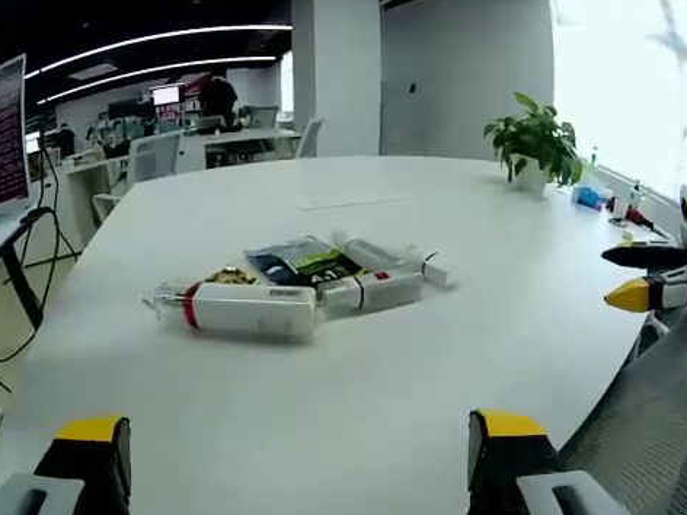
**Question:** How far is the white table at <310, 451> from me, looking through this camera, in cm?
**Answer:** 18.3

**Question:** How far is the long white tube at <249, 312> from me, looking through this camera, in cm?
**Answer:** 27.3

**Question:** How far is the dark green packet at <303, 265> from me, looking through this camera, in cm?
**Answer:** 40.3

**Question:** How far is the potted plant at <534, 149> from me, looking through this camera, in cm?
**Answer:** 85.7

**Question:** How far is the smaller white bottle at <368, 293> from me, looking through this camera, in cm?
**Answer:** 32.5

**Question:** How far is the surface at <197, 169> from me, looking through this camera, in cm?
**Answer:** 214.7

